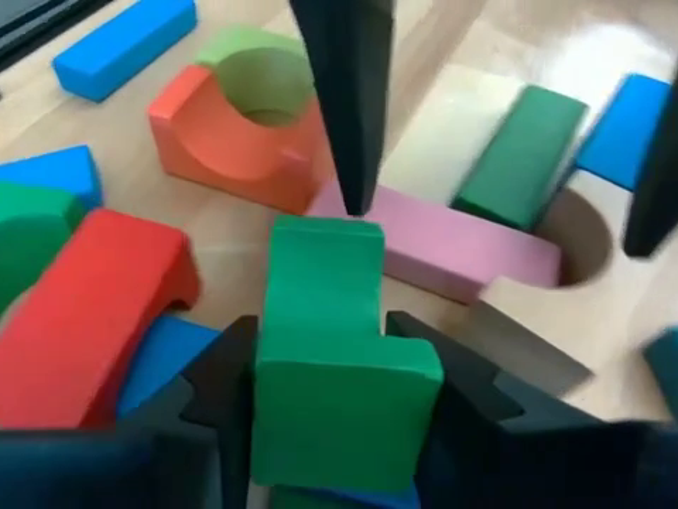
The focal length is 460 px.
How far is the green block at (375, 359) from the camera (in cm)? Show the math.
Real size ≈ 3.1 cm
Edge pixels: (256, 347), (440, 366)
Size in the image = √((440 − 256)² + (366 − 347)²) = 185 px
Distance = focal length × real size ÷ size in the image = 460 × 3.1 ÷ 185 = 7.7 cm
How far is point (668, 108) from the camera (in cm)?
9.5
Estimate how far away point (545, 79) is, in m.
0.211
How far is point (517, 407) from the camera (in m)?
0.064
